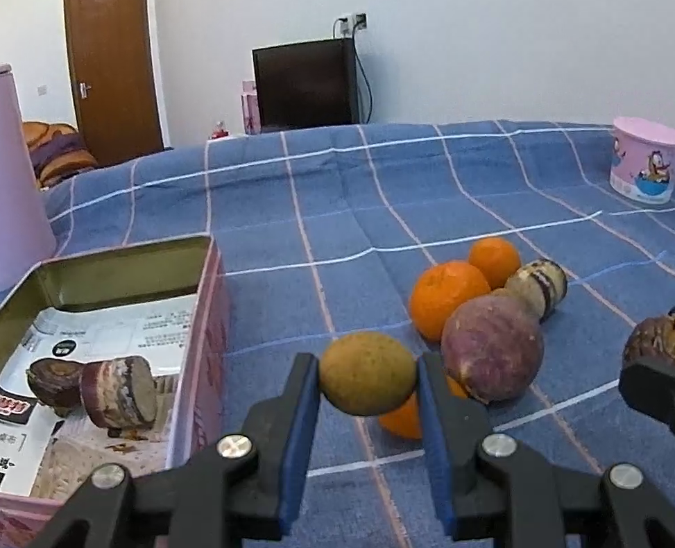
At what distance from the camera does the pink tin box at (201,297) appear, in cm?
Approx. 20.9 cm

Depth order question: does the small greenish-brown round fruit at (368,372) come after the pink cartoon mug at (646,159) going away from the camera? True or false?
False

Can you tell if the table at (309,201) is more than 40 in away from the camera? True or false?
False

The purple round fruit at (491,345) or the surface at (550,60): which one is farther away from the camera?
The surface at (550,60)

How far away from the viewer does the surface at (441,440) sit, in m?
Approx. 0.082 m

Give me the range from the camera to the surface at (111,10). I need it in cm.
Approx. 314.6 cm

